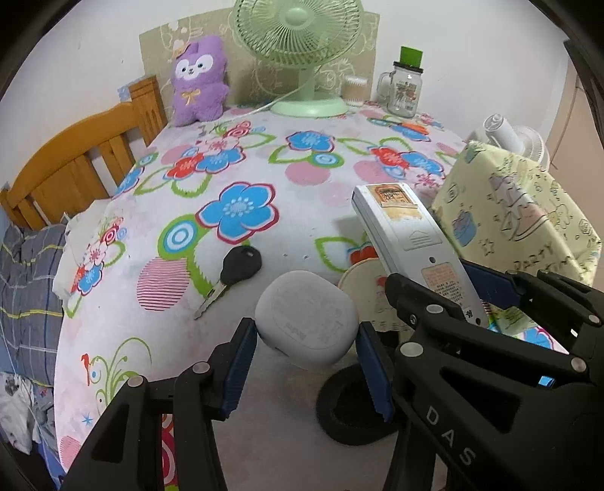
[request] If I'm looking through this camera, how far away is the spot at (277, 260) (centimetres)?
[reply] 18.7 cm
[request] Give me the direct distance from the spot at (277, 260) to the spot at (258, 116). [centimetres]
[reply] 37.3 cm
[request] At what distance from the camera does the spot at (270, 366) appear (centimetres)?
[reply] 13.9 cm
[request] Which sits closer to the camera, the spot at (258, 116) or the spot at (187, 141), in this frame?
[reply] The spot at (187, 141)
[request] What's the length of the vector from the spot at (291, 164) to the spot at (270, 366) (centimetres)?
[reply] 23.7 cm
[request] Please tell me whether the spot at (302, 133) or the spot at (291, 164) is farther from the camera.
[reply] The spot at (302, 133)
